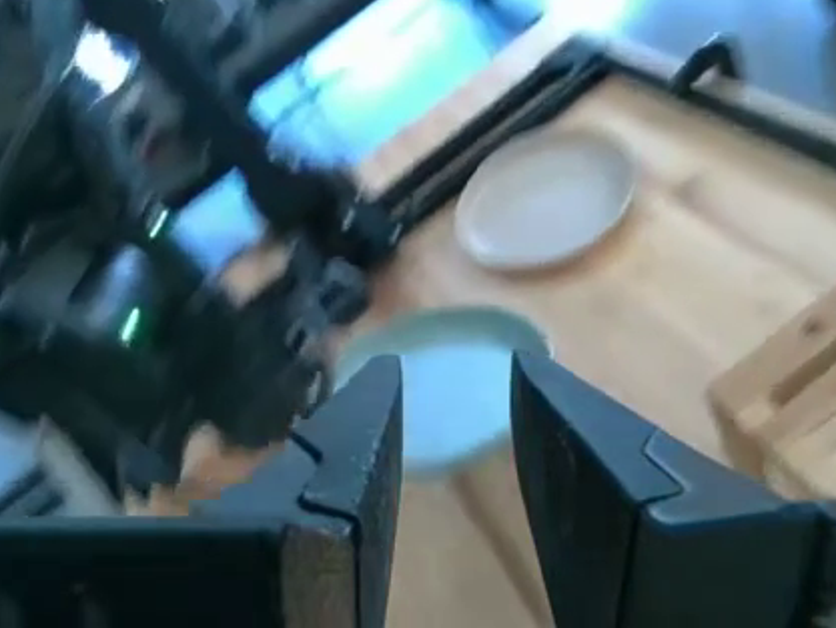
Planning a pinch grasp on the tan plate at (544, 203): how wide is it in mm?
~189 mm.

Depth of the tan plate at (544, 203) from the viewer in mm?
~680 mm.

